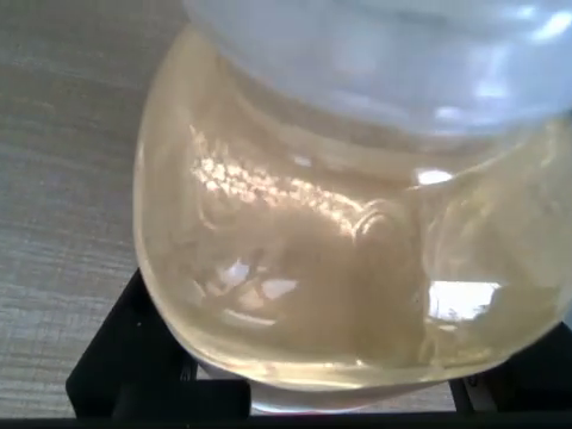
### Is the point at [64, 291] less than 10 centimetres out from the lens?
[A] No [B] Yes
A

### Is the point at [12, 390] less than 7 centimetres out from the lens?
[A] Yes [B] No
B

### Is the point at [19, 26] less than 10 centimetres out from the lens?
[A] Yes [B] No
B

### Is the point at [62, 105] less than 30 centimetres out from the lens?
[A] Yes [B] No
A

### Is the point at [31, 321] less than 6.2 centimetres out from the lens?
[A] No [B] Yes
A

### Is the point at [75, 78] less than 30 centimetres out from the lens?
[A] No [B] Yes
B

